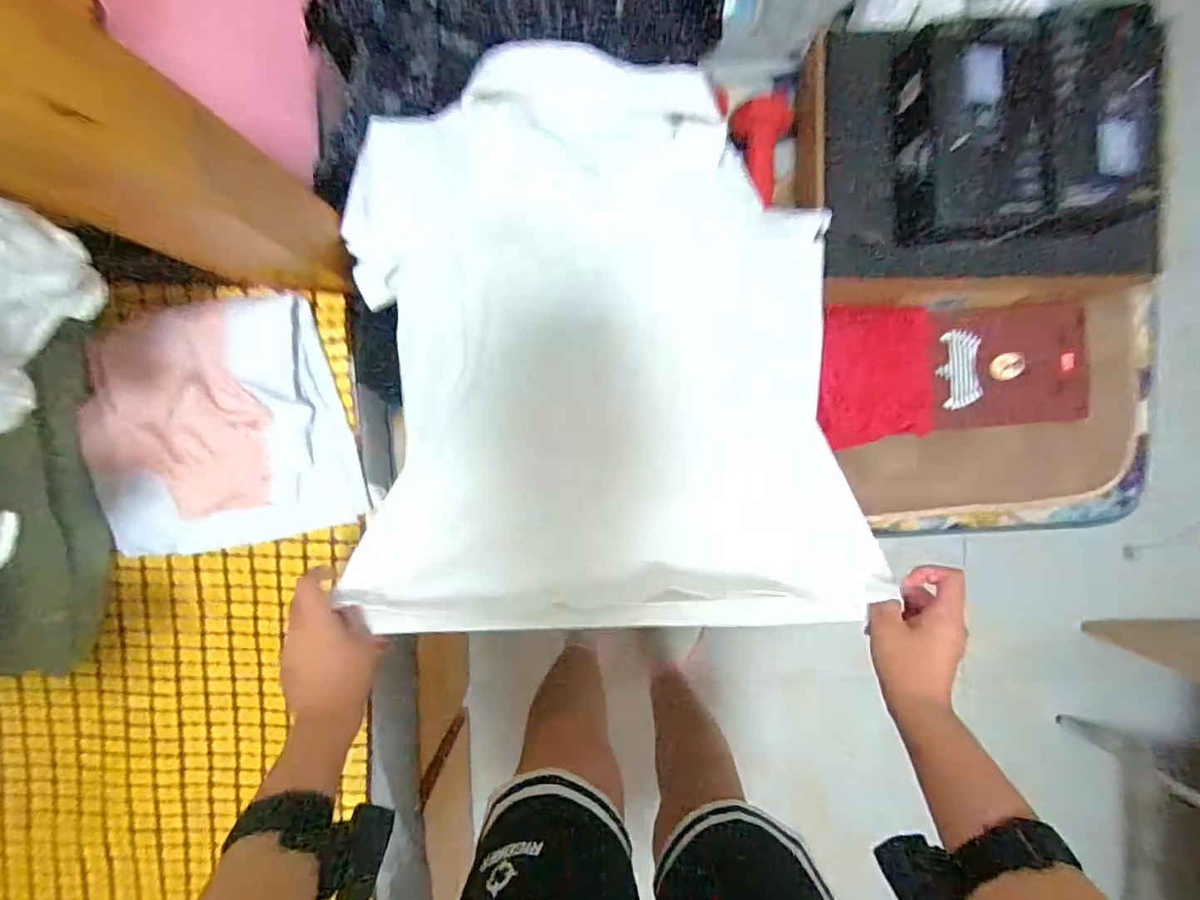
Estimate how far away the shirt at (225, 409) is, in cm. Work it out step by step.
Opposite edges: (83, 458), (340, 399)
Physical span ≈ 29.0 cm
Span in pixels = √((340 − 83)² + (458 − 399)²) = 264 px
Focal length ≈ 580 px
Distance = focal length × physical span / span in pixels = 580 × 29.0 / 264 = 63.7 cm
